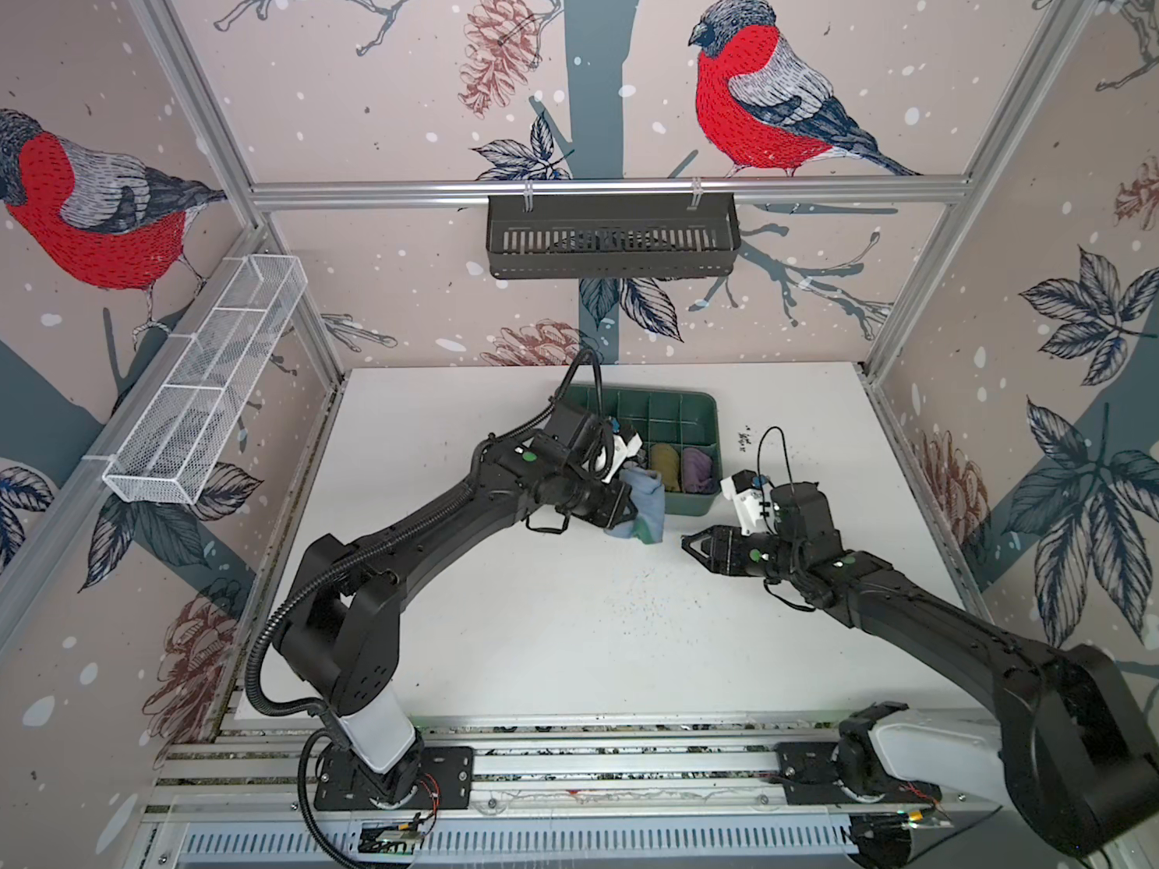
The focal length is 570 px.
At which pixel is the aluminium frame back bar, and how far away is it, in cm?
(955, 195), 93.6 cm
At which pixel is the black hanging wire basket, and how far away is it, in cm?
(560, 235), 107.5 cm
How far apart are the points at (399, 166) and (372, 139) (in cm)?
5.4
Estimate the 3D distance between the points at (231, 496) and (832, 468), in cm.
105.4
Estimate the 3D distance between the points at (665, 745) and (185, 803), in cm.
63.2
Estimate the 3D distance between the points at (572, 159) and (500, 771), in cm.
92.7
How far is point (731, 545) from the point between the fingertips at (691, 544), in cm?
10.9
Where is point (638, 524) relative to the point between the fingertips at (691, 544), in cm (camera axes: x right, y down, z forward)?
-8.7, -4.0, -5.4
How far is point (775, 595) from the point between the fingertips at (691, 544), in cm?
14.7
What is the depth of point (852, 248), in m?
1.052
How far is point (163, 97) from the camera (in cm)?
79.2
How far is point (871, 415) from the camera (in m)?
1.153
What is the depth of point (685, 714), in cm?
81.2
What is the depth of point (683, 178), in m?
0.947
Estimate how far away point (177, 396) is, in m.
0.749
